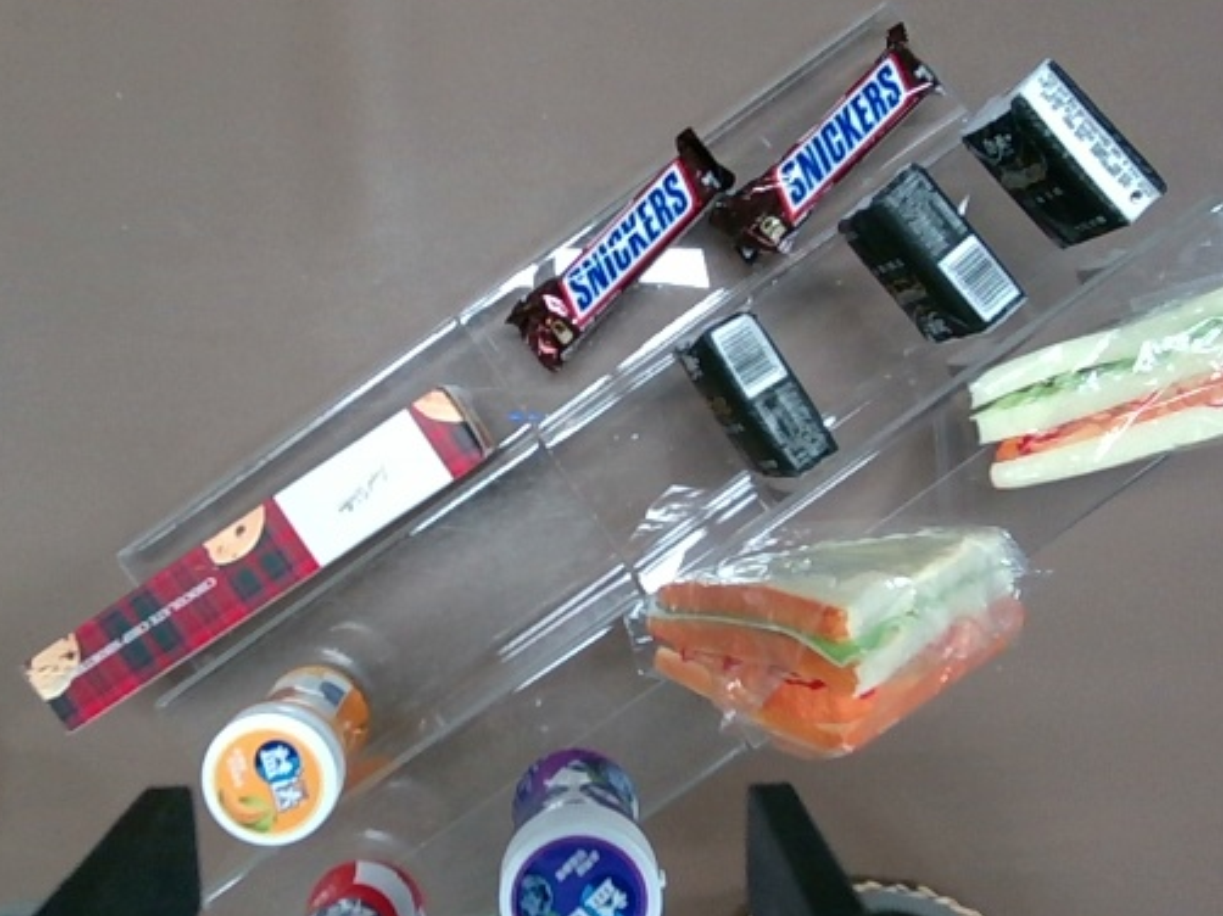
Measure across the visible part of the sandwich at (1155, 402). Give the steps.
Actual size ≈ 4.8 cm
Edge pixels: (1134, 320), (1168, 450)
Size in the image = sqrt((1168 - 1134)^2 + (450 - 320)^2) = 134 px
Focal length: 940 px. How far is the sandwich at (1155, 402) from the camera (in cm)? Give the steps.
Depth = focal length * actual size / size in the image = 940 * 4.8 / 134 = 33.7 cm
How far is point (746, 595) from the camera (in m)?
0.325
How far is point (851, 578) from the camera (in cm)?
31.6
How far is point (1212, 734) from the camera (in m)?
0.533
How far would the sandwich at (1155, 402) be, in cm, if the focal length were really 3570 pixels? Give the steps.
Depth = focal length * actual size / size in the image = 3570 * 4.8 / 134 = 127.9 cm
